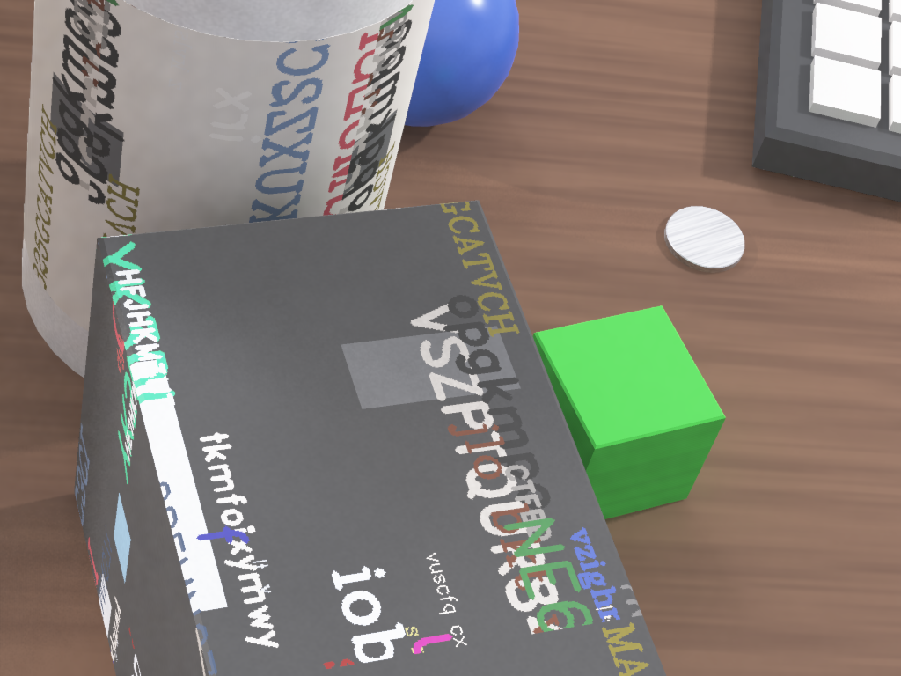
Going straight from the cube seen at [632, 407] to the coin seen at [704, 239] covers 80 millimetres.
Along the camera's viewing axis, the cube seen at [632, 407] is 404 millimetres out.
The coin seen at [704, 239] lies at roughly 472 millimetres from the camera.
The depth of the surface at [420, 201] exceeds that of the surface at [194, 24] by 127 millimetres.
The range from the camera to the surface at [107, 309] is 344 millimetres.
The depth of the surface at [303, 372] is 335 millimetres.
